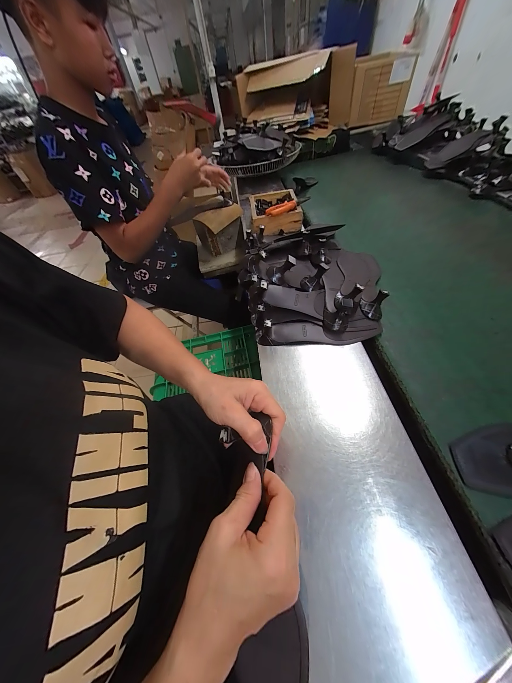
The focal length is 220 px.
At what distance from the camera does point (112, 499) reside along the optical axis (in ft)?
0.57

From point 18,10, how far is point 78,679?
1055 mm

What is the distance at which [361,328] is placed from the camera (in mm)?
434

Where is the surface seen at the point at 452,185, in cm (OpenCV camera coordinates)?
(70.3, -55.9, 78.4)

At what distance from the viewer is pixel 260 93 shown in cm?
149.5

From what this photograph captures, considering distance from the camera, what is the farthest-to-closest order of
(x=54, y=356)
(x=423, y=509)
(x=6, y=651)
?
(x=423, y=509) > (x=54, y=356) > (x=6, y=651)

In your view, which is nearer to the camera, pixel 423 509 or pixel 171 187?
pixel 423 509

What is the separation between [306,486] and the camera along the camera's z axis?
0.29 meters

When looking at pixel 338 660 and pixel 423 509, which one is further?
pixel 423 509

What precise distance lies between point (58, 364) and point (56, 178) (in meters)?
0.67

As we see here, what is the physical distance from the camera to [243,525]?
0.19m

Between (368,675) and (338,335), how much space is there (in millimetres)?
392

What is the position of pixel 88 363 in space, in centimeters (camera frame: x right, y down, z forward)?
(-15.9, 2.1, 20.9)

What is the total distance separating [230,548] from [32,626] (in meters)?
0.11

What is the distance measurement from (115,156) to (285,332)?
75.8 centimetres

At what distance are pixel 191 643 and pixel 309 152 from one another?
1.89 meters

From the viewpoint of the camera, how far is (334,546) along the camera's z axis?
254mm

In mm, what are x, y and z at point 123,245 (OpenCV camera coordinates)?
(-395, -286, 654)

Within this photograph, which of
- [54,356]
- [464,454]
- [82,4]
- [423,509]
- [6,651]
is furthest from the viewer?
[82,4]

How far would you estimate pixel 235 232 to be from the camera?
880 mm

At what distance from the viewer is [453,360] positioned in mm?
403

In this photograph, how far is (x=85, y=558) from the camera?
145 mm
